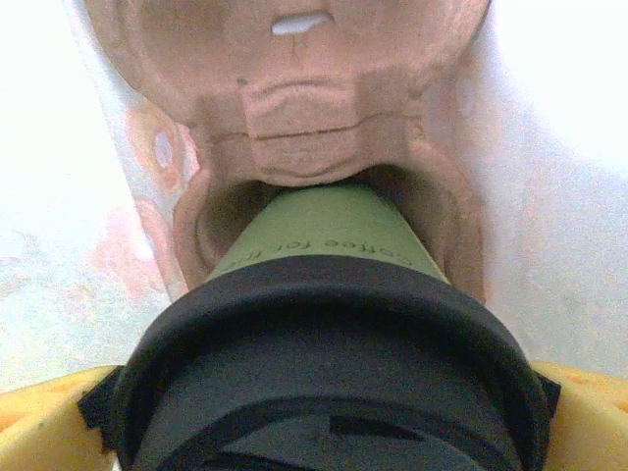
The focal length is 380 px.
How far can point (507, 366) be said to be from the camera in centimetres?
6.8

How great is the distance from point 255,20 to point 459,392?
142 millimetres

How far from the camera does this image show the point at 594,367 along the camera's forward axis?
23.0 centimetres

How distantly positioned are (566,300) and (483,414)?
18.4 centimetres

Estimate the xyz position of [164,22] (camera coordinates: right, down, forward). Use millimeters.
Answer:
(-56, -78, 139)

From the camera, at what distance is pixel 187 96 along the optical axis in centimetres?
14.5

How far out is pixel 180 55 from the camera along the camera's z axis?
14.4 centimetres

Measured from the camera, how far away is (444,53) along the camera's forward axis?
0.15 m

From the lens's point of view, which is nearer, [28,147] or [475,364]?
[475,364]

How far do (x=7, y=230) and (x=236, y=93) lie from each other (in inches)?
5.28

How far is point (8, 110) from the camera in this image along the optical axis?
157 millimetres

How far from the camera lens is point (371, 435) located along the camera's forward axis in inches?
2.67

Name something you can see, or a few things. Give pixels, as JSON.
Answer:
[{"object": "brown moulded-pulp carrier tray", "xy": [295, 88]}]

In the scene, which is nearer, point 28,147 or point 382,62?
point 382,62

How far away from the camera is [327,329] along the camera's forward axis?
62 millimetres

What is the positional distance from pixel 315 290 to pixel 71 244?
172 millimetres

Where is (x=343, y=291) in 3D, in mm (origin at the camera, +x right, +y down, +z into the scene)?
(4, 9, 62)

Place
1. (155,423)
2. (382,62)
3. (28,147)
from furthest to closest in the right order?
(28,147) > (382,62) > (155,423)
